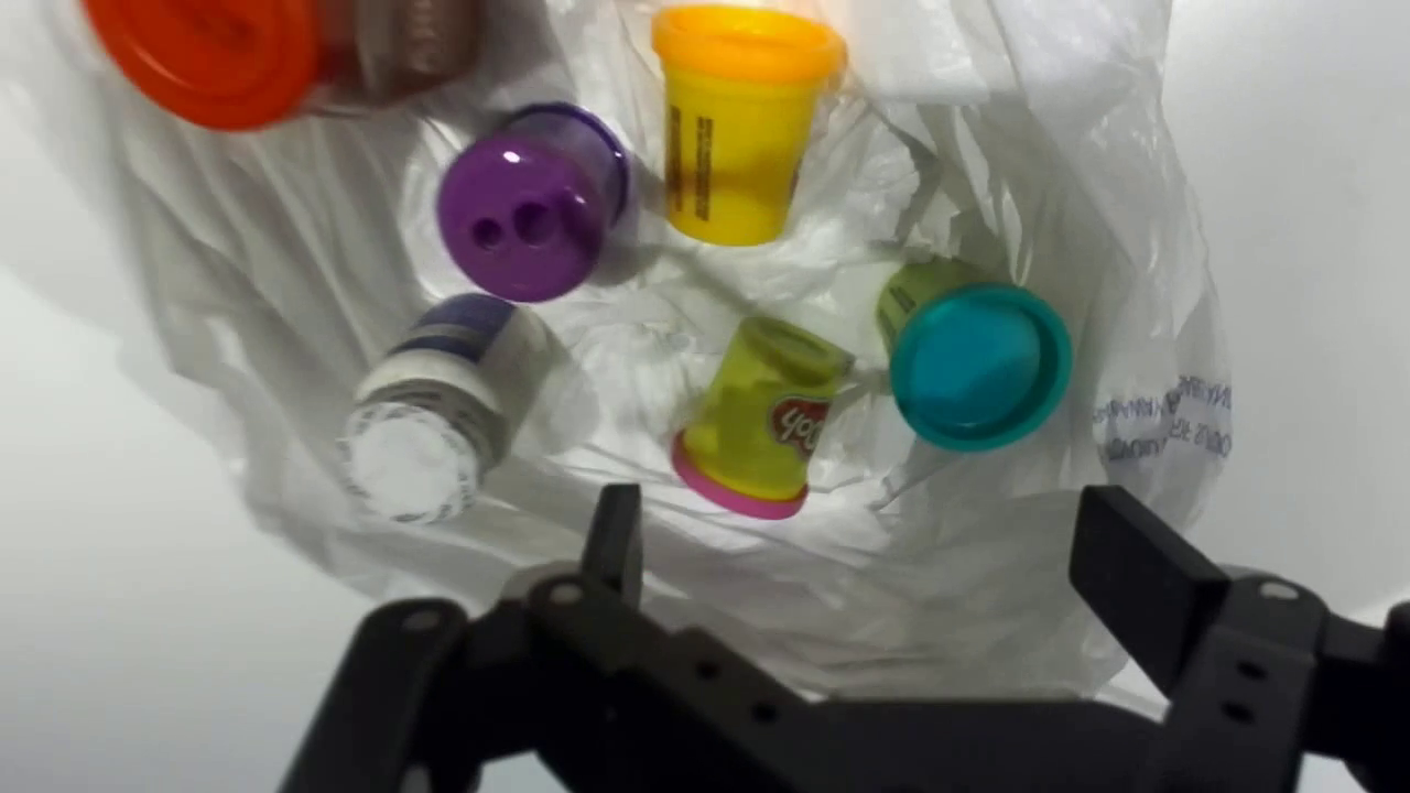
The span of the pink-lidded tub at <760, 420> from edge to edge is 1.6 in.
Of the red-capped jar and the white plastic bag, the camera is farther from the white plastic bag.
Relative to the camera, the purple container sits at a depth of 8.5 in.
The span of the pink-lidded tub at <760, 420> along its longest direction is 2.6 in.
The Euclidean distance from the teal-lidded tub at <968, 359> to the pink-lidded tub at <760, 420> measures 2.6 in.
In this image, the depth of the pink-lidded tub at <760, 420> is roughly 10.2 in.
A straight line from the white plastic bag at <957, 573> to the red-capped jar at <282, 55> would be 10.2 in long.
